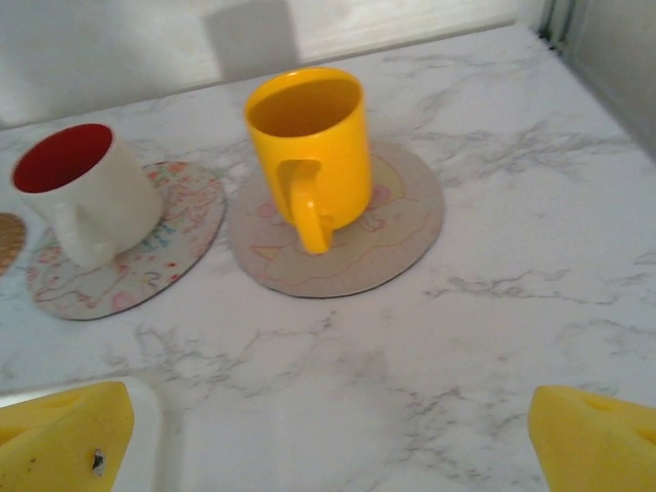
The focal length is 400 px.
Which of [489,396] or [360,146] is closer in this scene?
[489,396]

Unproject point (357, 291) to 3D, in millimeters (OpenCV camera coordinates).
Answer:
(21, 30, 285)

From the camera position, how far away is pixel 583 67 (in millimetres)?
454

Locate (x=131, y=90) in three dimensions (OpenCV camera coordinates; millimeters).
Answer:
(-248, -201, 506)

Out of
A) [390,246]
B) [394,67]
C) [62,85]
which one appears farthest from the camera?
[62,85]

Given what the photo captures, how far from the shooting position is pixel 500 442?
21.5 centimetres

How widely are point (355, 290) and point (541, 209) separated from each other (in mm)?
156

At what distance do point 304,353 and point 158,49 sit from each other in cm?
41.0

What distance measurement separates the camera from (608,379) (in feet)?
0.740

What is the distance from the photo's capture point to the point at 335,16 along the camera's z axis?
0.465 m

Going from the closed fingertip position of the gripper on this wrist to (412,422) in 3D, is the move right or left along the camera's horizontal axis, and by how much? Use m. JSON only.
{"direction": "right", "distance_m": 0.048}

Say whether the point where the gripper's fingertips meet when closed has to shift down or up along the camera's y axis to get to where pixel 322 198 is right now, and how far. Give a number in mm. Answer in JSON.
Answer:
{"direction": "up", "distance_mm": 71}

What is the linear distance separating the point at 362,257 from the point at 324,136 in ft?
0.326

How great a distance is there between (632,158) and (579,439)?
33.4 cm

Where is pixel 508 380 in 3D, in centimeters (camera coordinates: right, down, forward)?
(10.6, 7.7, 23.4)

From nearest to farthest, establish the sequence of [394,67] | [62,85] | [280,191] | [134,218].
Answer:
[280,191]
[134,218]
[394,67]
[62,85]

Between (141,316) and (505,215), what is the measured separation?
0.941 ft

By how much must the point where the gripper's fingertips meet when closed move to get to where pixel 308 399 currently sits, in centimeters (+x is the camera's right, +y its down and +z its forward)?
(-1.3, 5.5, 15.2)

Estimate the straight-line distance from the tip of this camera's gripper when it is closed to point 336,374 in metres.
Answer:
0.165

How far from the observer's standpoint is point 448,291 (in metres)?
0.276

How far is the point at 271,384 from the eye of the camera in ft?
0.836

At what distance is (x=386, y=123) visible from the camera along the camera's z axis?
39.9 centimetres

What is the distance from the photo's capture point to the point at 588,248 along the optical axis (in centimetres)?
27.8

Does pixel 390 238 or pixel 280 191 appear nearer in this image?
pixel 280 191

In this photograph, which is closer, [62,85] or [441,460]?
[441,460]

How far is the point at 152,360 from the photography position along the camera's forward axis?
279 millimetres

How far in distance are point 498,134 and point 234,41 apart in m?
0.320
